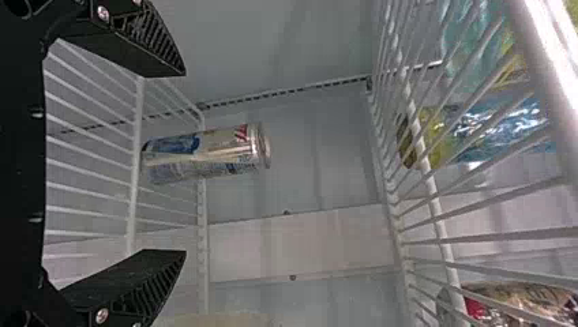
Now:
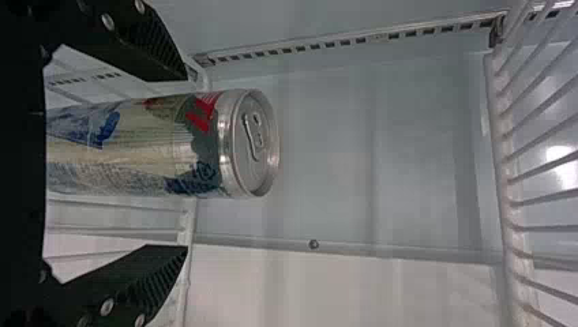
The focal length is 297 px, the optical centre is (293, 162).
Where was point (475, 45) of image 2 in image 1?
[360, 89]
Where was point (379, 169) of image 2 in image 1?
[319, 162]
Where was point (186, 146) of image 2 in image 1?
[237, 148]
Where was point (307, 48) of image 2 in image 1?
[269, 95]
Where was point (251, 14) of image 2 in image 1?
[237, 80]
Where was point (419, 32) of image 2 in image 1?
[331, 84]
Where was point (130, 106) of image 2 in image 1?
[202, 135]
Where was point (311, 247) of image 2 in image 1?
[285, 214]
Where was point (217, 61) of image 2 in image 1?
[211, 106]
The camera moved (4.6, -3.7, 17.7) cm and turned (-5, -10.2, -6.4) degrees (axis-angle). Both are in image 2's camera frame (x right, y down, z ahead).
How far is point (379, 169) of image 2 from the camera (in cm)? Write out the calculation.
Match in image 1: (319, 162)
Lens distortion: small
Without the rotation = (319, 162) rotated by (5, 10.2, 6.4) degrees = (375, 142)
Parallax in y = 142 − 169 = -27 px
Pixels from centre = 142 − 162 = -20 px
Depth = (focal length × move down − pixels from centre × move ahead) ÷ parallax = (297 × (-3.7) − (-20) × 17.7) ÷ (-27) = (-1098.9 − (-354)) ÷ (-27) = -744.9 ÷ (-27) = 27.6 cm
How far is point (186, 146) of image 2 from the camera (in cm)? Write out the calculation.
Match in image 1: (237, 148)
Lens distortion: small
Without the rotation = (237, 148) rotated by (5, 10.2, 6.4) degrees = (294, 119)
Parallax in x = 294 − 186 = 108 px
Pixels from centre = 294 − 293 = 1 px
Depth = (focal length × move right − pixels from centre × move ahead) ÷ parallax = (297 × 4.6 − 1 × 17.7) ÷ 108 = (1366.2 − 17.7) ÷ 108 = 1348.5 ÷ 108 = 12.5 cm
